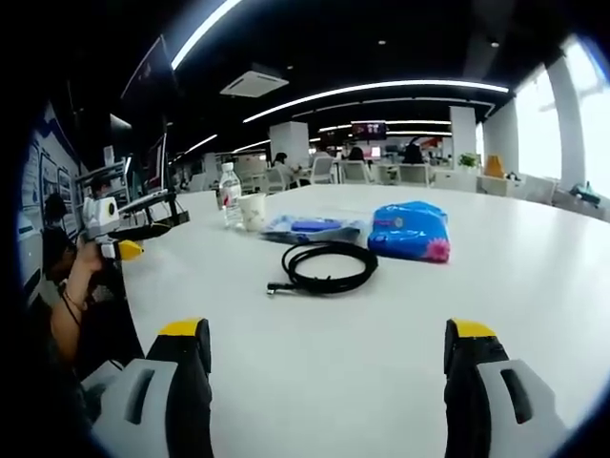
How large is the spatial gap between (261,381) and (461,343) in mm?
141

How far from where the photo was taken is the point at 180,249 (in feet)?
1.289

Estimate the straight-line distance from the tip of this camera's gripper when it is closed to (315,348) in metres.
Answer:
0.056

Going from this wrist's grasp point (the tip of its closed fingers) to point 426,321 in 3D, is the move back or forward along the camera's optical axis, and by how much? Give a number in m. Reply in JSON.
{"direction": "forward", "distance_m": 0.040}

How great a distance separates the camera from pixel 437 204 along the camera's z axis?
61.1 cm

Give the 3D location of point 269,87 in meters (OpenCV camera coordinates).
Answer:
(-1.025, -2.771, 3.025)

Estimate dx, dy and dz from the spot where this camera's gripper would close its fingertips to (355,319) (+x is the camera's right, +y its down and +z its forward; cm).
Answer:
(2.1, 3.1, 6.0)

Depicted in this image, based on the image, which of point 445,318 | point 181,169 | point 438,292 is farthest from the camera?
point 181,169

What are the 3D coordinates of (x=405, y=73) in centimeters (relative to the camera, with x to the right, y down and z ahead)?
(157.5, -302.3, 272.1)

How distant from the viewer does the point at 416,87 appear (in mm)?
3216

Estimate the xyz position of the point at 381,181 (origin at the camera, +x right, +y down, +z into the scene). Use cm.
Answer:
(96.4, -83.1, 314.5)

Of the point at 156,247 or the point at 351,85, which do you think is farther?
the point at 351,85

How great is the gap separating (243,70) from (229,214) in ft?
10.925

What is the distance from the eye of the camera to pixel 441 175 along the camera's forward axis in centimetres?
264.3

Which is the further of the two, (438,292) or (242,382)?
(438,292)

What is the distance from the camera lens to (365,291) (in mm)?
230

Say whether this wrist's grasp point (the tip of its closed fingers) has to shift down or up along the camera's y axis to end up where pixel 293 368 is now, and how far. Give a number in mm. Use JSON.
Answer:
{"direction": "down", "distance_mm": 54}

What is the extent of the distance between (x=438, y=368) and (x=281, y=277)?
0.224m

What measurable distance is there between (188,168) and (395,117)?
228.95 inches

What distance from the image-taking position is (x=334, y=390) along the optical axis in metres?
0.114

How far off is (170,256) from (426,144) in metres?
5.607

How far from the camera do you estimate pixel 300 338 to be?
168mm

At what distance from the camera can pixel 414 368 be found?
0.121 meters

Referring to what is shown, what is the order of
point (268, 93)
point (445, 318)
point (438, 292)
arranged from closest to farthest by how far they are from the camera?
point (445, 318), point (438, 292), point (268, 93)

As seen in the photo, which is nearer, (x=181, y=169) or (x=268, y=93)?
(x=268, y=93)

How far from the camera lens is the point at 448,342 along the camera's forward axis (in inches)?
3.18

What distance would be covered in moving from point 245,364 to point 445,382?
16.3cm
